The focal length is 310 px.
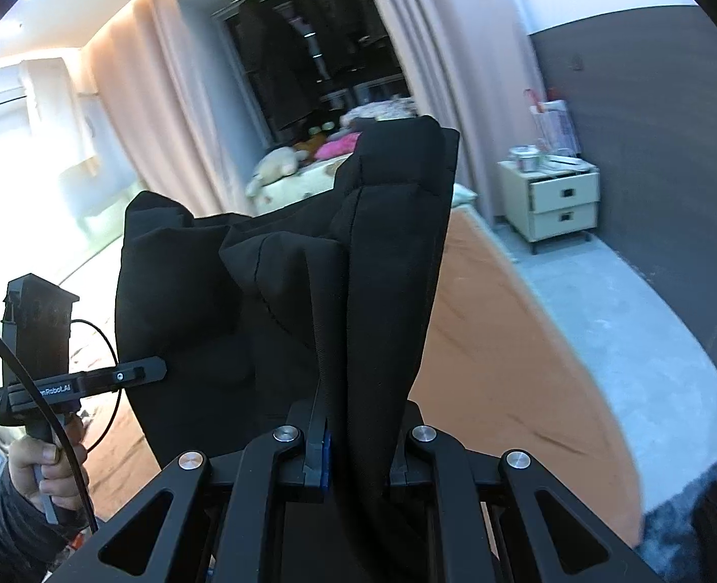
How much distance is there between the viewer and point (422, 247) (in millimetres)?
83

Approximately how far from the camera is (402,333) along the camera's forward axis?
0.080 m

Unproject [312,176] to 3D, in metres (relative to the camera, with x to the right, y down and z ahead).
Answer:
(-0.268, -0.673, 1.771)

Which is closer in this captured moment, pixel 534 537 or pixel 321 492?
pixel 534 537

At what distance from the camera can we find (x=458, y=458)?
0.067 metres

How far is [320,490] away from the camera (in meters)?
0.063

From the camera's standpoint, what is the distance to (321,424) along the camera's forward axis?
8.3 centimetres

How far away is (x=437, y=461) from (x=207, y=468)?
0.056 m

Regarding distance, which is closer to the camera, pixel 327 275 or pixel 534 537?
pixel 534 537

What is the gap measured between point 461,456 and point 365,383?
0.102 feet

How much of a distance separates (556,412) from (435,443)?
1.512 feet

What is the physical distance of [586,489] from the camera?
280 mm

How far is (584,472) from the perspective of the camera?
0.302 m

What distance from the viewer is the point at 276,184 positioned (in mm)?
1865

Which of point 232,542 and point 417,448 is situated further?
point 417,448

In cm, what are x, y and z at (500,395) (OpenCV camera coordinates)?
(23.3, 17.0, 46.8)
